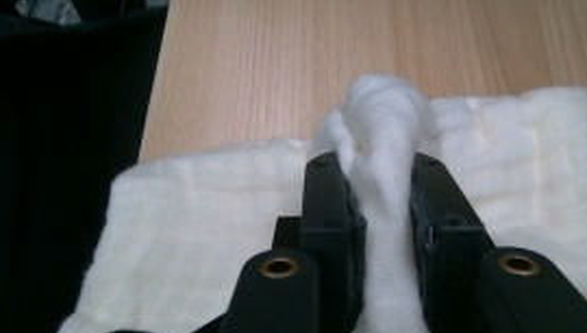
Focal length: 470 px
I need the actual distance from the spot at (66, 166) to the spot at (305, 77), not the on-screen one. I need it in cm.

~12 cm

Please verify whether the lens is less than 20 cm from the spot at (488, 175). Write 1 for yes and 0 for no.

1

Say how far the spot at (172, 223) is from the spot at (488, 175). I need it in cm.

~7 cm

